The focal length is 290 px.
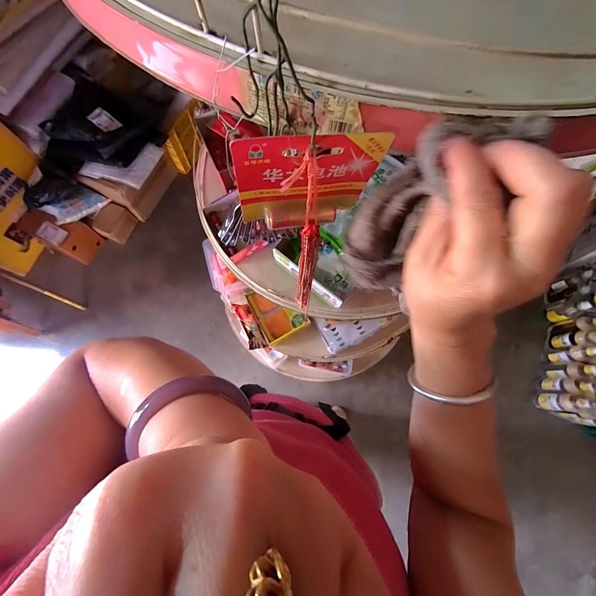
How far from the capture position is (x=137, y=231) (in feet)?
5.046

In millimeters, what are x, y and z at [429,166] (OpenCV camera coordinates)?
(66, -66, 146)

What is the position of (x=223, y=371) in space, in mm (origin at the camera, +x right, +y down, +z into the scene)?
(-353, 349, 1375)

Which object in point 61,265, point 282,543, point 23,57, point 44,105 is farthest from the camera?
point 61,265

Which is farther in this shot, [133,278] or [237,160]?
[133,278]

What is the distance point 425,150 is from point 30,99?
178.7 centimetres

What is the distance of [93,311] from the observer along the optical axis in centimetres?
151.0

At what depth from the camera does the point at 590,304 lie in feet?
3.827

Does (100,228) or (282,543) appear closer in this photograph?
(282,543)

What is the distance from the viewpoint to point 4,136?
1221mm

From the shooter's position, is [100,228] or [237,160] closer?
[237,160]

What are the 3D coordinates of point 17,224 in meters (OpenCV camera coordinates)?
(-1.362, -0.357, 1.415)

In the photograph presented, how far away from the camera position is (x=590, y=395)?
107.9 cm

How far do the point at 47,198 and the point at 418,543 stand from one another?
1.799 meters

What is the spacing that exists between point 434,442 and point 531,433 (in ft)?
4.540

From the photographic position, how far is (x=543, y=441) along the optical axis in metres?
1.213

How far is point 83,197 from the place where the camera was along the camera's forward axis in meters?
1.371

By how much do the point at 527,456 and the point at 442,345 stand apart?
1487 mm

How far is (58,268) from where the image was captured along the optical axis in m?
1.610

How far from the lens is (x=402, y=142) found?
0.519 feet

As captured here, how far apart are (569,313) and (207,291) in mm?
1609

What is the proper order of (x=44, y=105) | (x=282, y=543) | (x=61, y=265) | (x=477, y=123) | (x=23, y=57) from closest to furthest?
(x=282, y=543)
(x=477, y=123)
(x=23, y=57)
(x=44, y=105)
(x=61, y=265)

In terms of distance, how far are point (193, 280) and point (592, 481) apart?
190.0 cm
